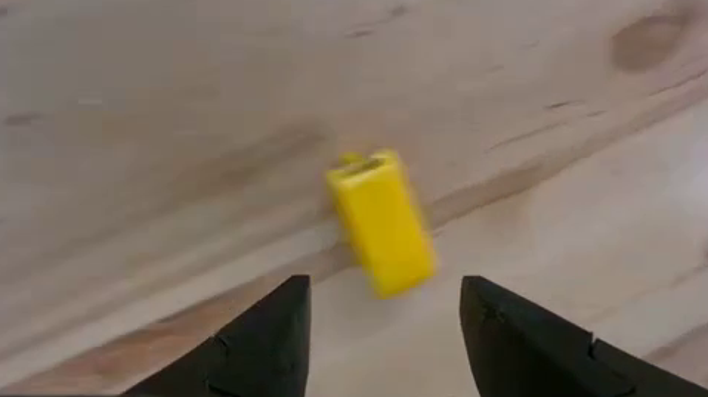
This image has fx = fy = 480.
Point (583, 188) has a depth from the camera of 17 centimeters.
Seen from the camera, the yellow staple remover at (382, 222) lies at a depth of 12 centimeters.
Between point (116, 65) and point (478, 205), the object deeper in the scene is point (478, 205).
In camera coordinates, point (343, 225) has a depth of 14 centimeters.
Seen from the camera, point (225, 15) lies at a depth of 11 centimeters.
